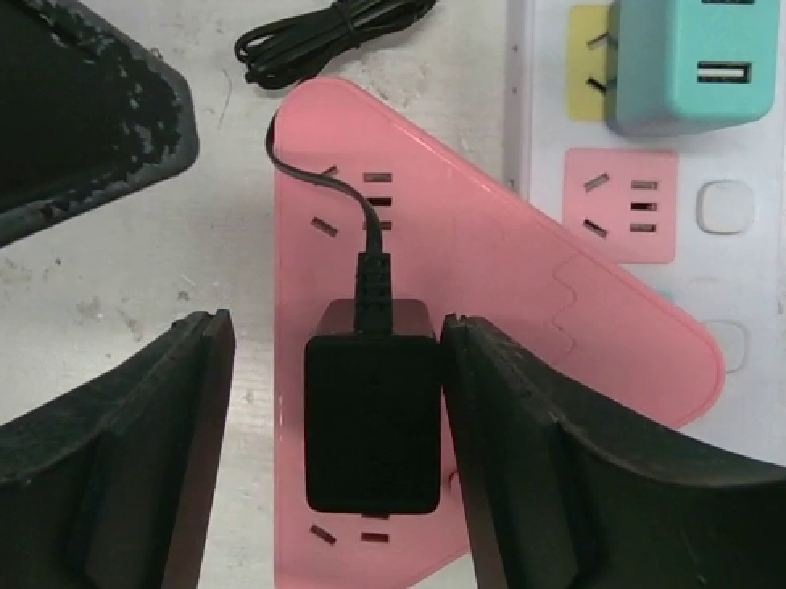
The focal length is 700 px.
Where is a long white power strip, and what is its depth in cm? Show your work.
Location: (715, 274)
Edges: (506, 131), (783, 138)
Size in the image = √((783 - 506)² + (138 - 131)²) = 277 px
Actual size ≈ 8.1 cm
Distance from the camera = focal length · actual size / size in the image = 700 · 8.1 / 277 = 20.5 cm
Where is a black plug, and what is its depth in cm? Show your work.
Location: (374, 370)
Edges: (371, 514), (374, 306)
Size in the image = √((374 - 371)² + (514 - 306)²) = 208 px
Actual size ≈ 4.0 cm
Distance from the camera = focal length · actual size / size in the image = 700 · 4.0 / 208 = 13.5 cm
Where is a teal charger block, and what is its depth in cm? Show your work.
Location: (696, 12)
Edges: (617, 38), (777, 45)
Size in the image = √((777 - 617)² + (45 - 38)²) = 160 px
Actual size ≈ 3.7 cm
Distance from the camera = focal length · actual size / size in the image = 700 · 3.7 / 160 = 16.2 cm
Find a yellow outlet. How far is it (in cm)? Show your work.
Location: (587, 24)
Edges: (587, 5), (587, 121)
Size in the image = 121 - 5 = 116 px
Actual size ≈ 3.4 cm
Distance from the camera = focal length · actual size / size in the image = 700 · 3.4 / 116 = 20.5 cm
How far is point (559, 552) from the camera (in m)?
0.07
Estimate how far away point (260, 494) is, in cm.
24.3
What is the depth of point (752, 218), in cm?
20.6
